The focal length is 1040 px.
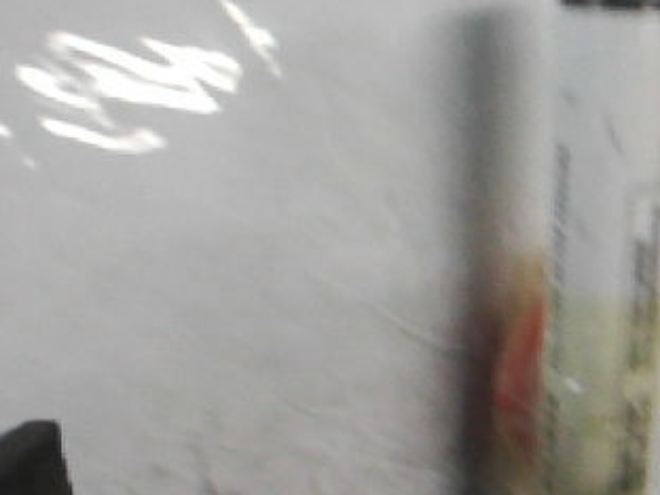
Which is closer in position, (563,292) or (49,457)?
(49,457)

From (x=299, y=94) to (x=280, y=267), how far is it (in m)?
0.023

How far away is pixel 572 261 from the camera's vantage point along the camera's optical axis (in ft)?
0.423

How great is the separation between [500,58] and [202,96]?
4.4cm

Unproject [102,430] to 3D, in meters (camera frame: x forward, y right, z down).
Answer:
(0.133, -0.028, 0.022)

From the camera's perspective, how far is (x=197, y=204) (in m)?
0.131

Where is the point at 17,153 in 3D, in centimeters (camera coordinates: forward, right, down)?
(12.0, -3.4, -1.1)

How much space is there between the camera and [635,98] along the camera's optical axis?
122mm

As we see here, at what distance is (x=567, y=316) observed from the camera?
0.130 m

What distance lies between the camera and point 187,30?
12.4 centimetres

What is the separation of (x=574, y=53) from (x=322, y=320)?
4.9cm

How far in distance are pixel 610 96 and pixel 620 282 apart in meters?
0.023

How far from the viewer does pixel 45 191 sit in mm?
122

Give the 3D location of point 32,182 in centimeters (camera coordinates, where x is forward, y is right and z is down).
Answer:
(12.1, -3.3, -0.7)

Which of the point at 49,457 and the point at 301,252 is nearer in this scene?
the point at 49,457

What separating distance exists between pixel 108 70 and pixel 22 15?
0.011 metres

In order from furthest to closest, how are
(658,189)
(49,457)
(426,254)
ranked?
(426,254), (658,189), (49,457)

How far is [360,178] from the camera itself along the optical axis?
140 mm

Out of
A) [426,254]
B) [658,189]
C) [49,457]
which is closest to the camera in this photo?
[49,457]

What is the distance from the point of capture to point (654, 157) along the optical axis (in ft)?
0.414

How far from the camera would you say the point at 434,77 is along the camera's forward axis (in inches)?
5.56

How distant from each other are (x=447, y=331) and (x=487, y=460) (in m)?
0.024

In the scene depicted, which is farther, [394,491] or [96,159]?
[394,491]
